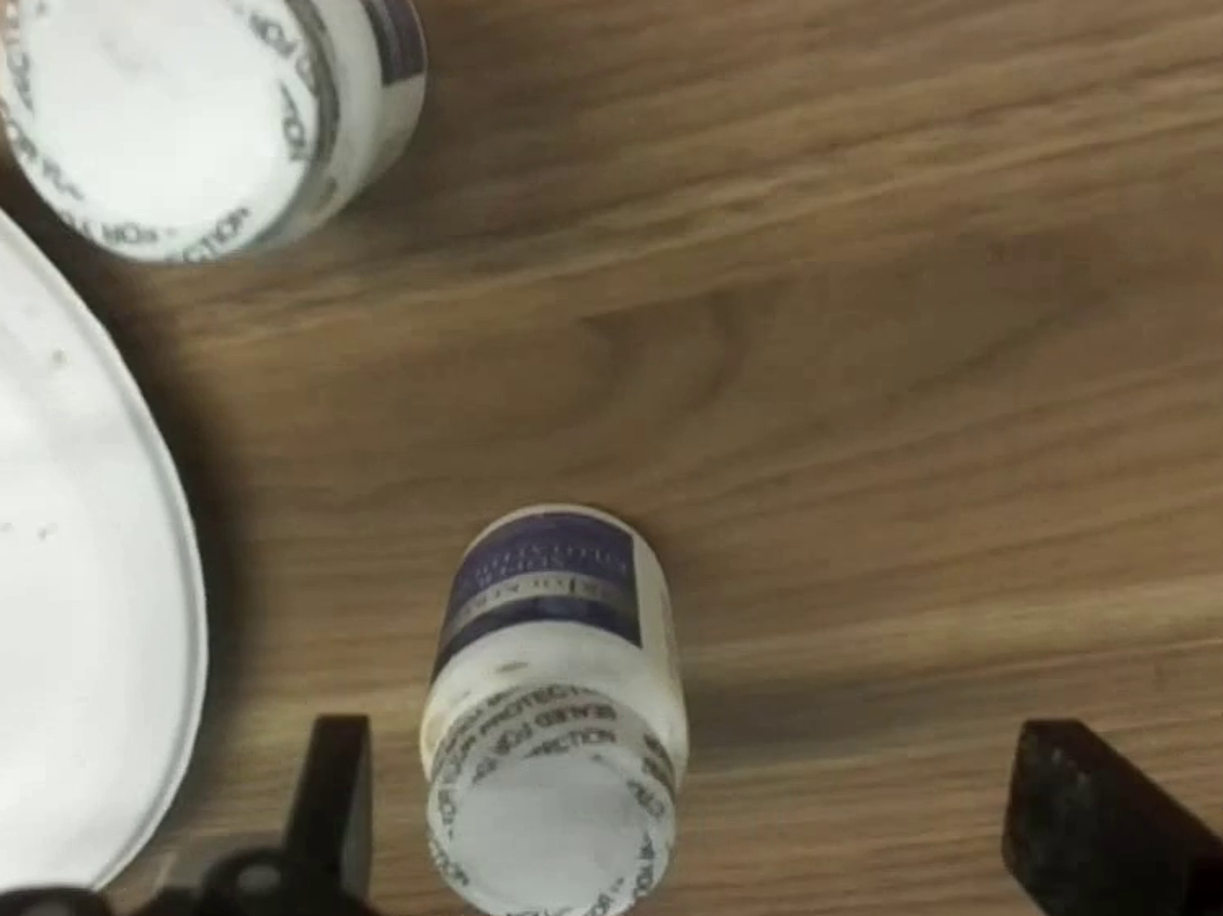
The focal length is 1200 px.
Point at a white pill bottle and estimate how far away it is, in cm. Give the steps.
Position in the image: (554, 720)
Edges: (423, 715), (684, 715)
Apparent size = 684 - 423 = 261 px
Real size: about 4.3 cm
Distance from the camera = focal length * real size / apparent size = 1200 * 4.3 / 261 = 19.8 cm
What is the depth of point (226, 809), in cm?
29.7
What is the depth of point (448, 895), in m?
0.304
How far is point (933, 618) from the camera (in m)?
0.257
